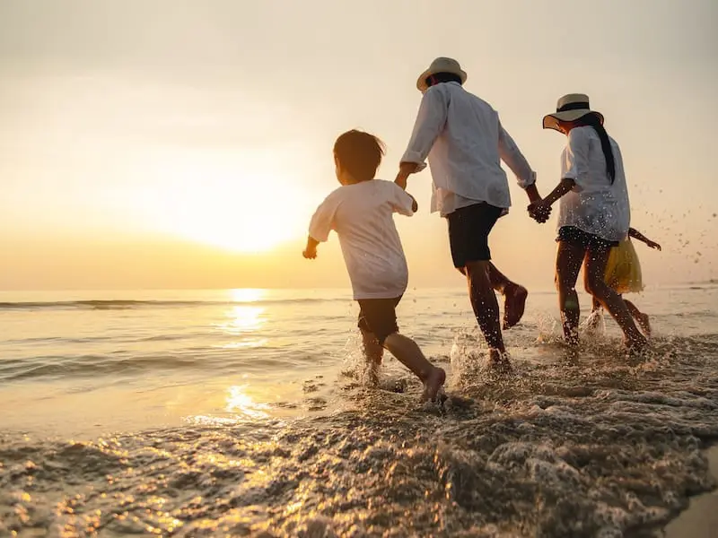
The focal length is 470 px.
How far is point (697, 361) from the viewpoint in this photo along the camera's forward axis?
3.82 meters

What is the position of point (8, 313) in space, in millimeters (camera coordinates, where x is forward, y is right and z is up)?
(12874, -9773, -1238)

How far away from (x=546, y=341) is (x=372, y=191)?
340 centimetres

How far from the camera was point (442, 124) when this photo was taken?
3.61 meters

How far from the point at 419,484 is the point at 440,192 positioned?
8.54ft

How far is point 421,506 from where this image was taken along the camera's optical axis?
1480 millimetres

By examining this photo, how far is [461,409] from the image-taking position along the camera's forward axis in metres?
2.50

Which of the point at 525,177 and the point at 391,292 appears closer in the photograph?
the point at 391,292

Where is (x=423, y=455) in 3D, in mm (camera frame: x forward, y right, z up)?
(1822, 247, -717)

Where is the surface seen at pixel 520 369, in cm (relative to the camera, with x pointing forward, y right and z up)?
(364, 123, -77)

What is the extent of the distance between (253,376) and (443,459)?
2519 mm

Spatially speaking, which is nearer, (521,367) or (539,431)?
(539,431)

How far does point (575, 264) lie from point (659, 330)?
2683mm

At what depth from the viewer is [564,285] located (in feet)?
15.0

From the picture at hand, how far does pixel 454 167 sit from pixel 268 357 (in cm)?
269

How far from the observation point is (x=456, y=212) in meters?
3.63

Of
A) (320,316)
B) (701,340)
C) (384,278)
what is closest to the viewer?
(384,278)

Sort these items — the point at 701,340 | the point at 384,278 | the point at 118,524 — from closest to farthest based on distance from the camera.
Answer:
the point at 118,524 → the point at 384,278 → the point at 701,340

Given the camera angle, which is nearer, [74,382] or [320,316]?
[74,382]

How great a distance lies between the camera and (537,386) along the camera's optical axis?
9.67 ft

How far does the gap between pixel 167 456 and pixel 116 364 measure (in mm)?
2977

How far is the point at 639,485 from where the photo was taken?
1.56 m

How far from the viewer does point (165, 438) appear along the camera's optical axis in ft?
7.34
